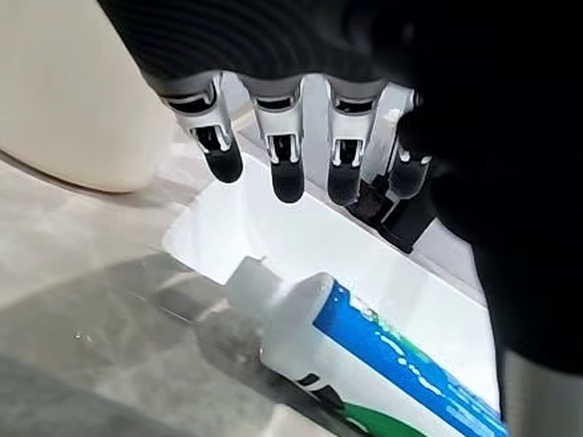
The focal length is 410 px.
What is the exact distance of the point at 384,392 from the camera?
5.51 inches

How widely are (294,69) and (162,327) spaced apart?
0.341 ft

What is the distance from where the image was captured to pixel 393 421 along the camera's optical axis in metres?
0.142

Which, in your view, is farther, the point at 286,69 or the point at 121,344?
the point at 121,344

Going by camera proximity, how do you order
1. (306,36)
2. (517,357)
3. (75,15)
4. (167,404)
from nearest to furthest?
(517,357)
(306,36)
(167,404)
(75,15)

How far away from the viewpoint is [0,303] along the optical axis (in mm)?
131

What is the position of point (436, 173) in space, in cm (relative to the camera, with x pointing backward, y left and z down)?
(-6.0, -2.1, -0.7)

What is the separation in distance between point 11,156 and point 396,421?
194mm

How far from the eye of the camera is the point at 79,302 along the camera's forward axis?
0.146 metres

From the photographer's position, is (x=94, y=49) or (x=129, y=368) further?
(x=94, y=49)

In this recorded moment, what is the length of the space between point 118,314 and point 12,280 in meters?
0.033

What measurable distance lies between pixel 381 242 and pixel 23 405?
18.73 inches

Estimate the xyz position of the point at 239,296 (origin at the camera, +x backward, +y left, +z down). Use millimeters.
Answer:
(-151, 19, 29)

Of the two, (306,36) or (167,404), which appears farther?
(167,404)

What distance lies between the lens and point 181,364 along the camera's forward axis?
14.5 centimetres

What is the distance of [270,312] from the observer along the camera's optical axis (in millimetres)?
150

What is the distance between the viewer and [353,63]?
0.087m

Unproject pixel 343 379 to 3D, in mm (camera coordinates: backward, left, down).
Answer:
(-139, -18, 56)

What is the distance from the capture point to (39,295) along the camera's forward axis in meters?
0.141

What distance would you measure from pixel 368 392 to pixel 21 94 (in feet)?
0.616

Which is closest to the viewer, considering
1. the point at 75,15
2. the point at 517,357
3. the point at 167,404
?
the point at 517,357

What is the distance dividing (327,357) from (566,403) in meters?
0.090

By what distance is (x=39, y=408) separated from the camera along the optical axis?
115 mm
